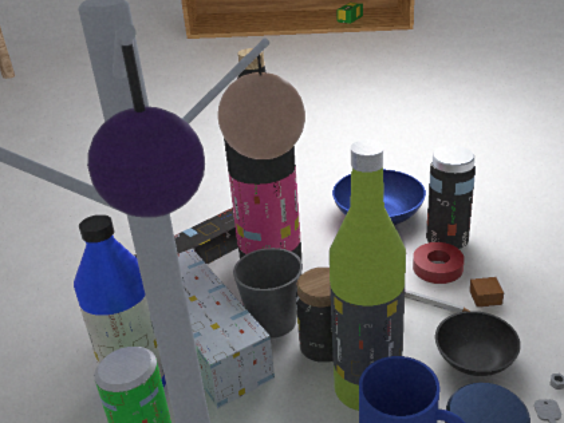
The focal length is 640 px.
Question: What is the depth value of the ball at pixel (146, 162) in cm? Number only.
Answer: 23.4

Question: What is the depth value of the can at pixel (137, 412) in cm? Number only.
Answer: 59.3

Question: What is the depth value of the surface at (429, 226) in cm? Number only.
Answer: 91.1

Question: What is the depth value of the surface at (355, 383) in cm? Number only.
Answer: 66.9

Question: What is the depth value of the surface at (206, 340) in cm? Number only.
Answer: 70.8

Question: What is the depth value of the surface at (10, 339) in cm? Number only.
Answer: 84.1

